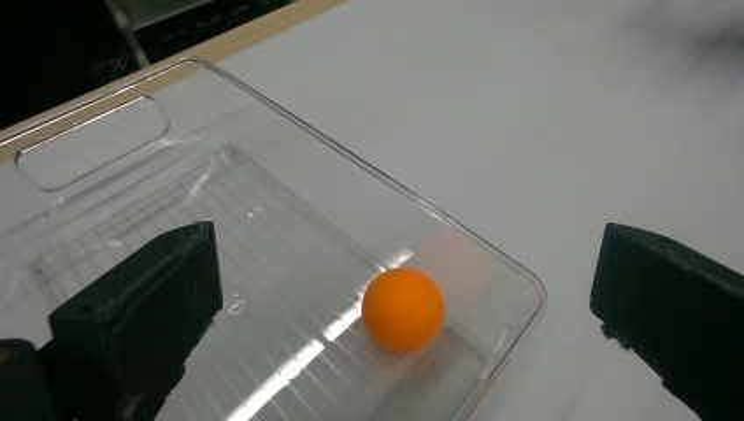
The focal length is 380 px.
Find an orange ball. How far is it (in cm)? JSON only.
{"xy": [404, 300], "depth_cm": 17.4}
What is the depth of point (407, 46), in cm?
40.5
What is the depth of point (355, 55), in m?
0.398
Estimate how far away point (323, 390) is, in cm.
19.2
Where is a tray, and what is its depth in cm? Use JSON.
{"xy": [179, 153], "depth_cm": 31.2}
